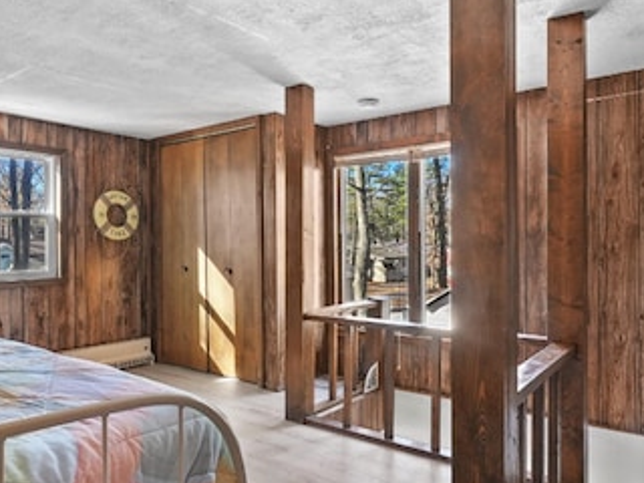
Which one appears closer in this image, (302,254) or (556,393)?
(556,393)

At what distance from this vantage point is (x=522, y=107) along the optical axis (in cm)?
400

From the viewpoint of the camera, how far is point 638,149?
11.8 ft

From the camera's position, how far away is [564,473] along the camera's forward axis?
2589 millimetres

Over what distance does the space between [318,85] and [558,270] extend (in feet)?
6.51

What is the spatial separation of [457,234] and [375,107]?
2.88 m

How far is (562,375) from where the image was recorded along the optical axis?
257 centimetres

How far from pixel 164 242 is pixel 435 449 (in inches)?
132

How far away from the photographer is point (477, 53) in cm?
159

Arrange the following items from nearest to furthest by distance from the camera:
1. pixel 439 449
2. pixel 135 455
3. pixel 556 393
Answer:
pixel 135 455, pixel 556 393, pixel 439 449

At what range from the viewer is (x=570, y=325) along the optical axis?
8.60ft

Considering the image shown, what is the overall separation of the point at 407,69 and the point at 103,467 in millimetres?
2993

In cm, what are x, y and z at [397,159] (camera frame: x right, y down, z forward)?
(63, -71, 464)

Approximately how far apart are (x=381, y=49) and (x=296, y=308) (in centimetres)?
175

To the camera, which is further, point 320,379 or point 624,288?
point 320,379

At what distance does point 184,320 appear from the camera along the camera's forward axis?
5.05m

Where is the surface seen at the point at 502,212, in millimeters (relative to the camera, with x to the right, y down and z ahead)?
(507, -84, 1568)

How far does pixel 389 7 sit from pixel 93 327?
12.8 feet

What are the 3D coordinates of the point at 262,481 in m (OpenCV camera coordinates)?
(-0.31, 1.22, 2.65)

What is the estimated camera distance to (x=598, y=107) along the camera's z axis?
373 centimetres

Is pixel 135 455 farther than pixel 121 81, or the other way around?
pixel 121 81

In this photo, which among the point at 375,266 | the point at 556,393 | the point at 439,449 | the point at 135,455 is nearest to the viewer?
the point at 135,455

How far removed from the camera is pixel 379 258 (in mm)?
4776
